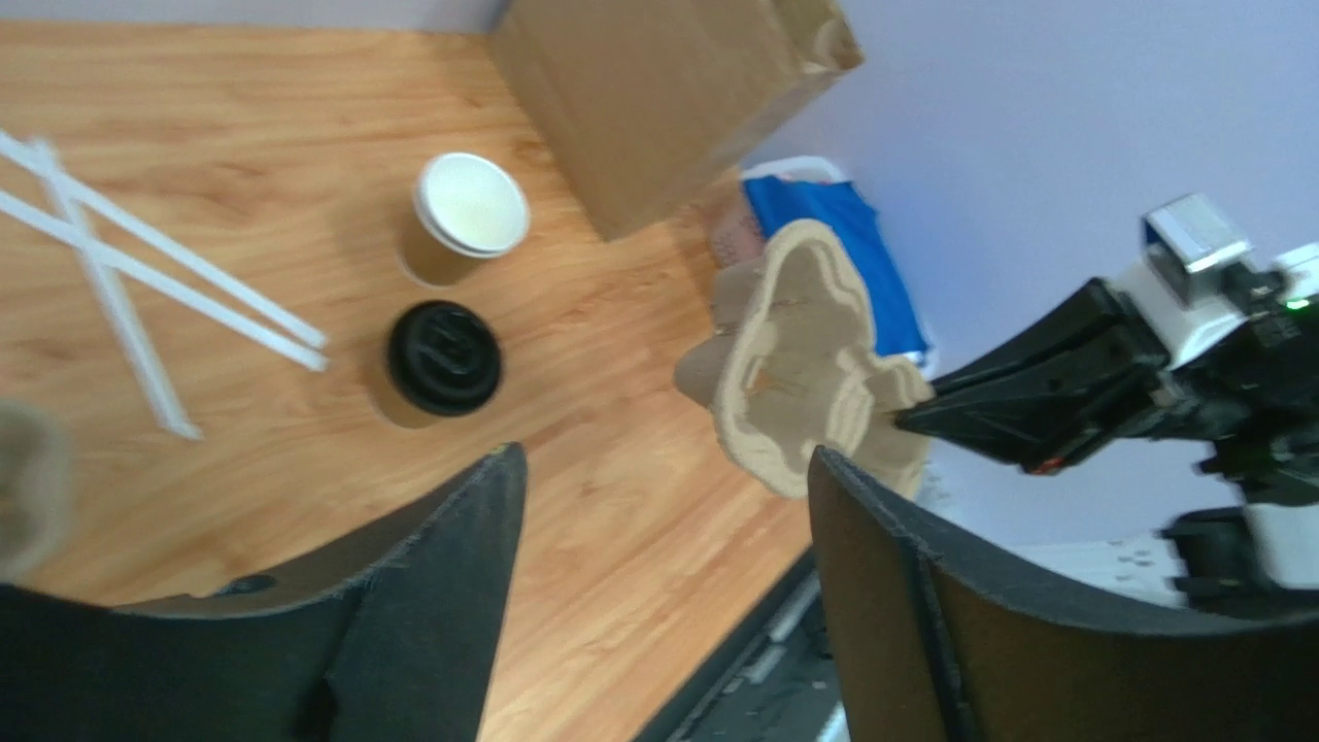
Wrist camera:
> For my lab report, what is the width of the unlidded cup seen at (469, 202)?
It's about 10.9 cm across.
